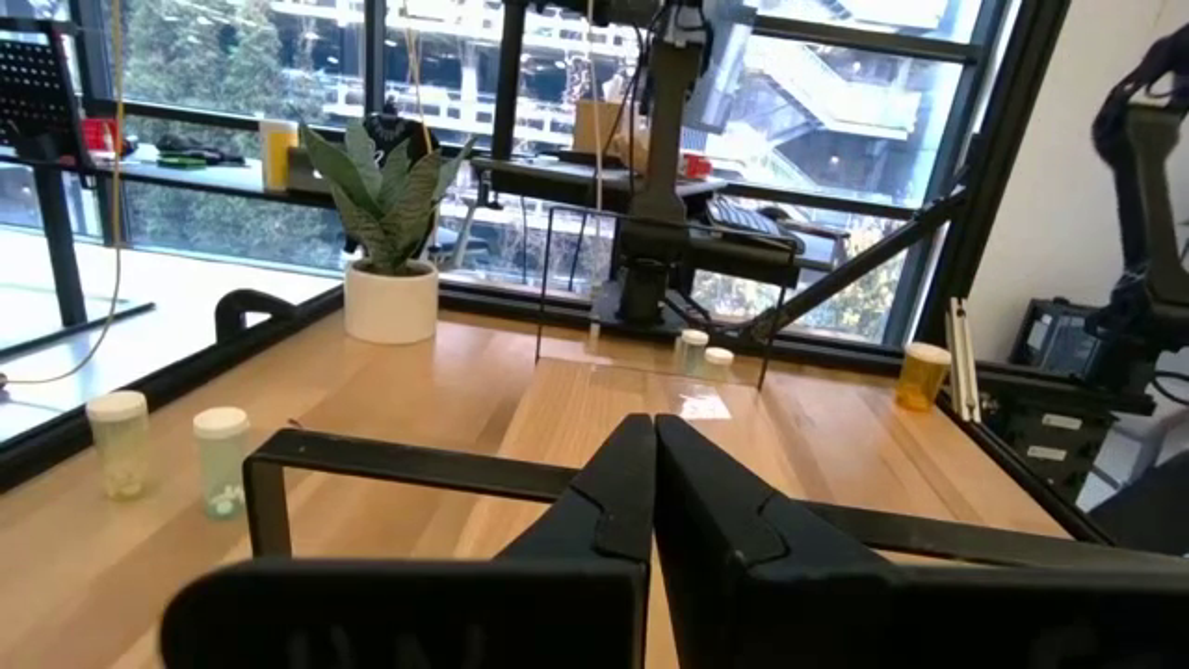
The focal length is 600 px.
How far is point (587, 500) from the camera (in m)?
0.071
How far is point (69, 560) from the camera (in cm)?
30.7
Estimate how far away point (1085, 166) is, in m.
2.349
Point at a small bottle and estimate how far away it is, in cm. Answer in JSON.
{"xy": [220, 424], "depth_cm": 33.6}
